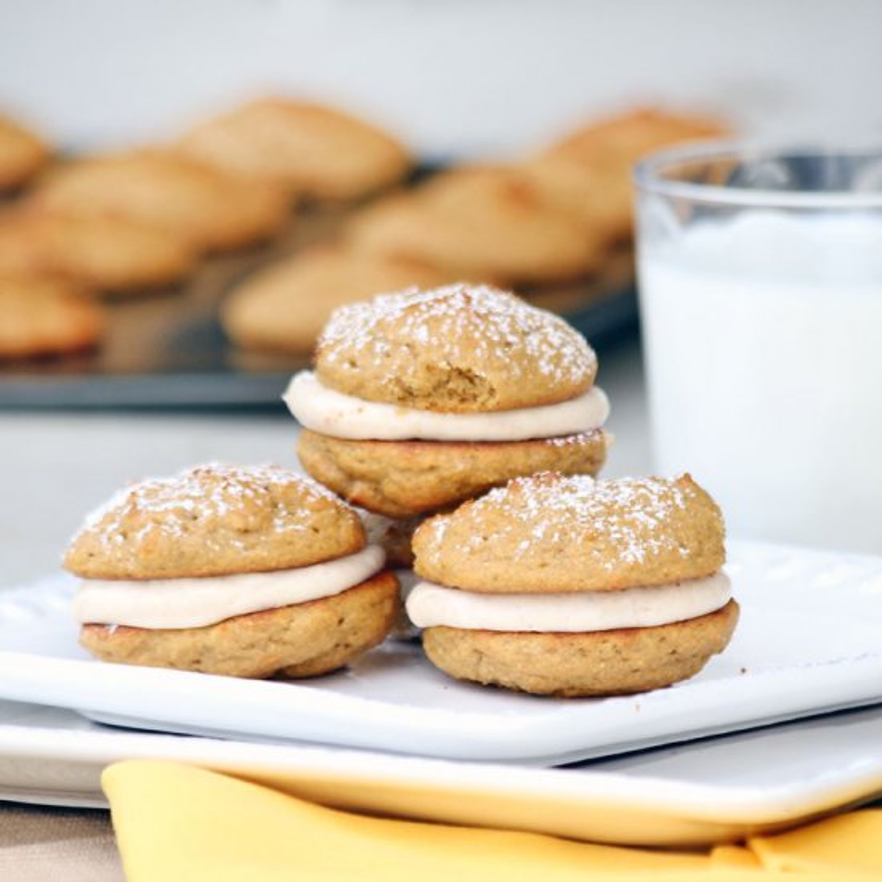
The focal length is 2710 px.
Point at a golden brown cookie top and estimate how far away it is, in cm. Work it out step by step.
Position in the image: (574, 536)
Edge pixels: (414, 546), (722, 526)
Apparent size = sqrt((722 - 414)**2 + (546 - 526)**2) = 309 px
Physical size ~ 6.5 cm
Depth = focal length * physical size / apparent size = 2710 * 6.5 / 309 = 57.0 cm
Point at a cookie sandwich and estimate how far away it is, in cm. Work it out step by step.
Position in the image: (574, 586)
Edge pixels: (408, 598), (725, 576)
Apparent size = sqrt((725 - 408)**2 + (598 - 576)**2) = 318 px
Physical size ~ 6.7 cm
Depth = focal length * physical size / apparent size = 2710 * 6.7 / 318 = 57.1 cm
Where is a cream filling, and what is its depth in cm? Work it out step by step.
Position in the image: (568, 608)
Edge pixels: (408, 611), (728, 598)
Apparent size = sqrt((728 - 408)**2 + (611 - 598)**2) = 320 px
Physical size ~ 6.7 cm
Depth = focal length * physical size / apparent size = 2710 * 6.7 / 320 = 56.7 cm
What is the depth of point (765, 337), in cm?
74.5
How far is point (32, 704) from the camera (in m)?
0.593
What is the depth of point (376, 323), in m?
0.607
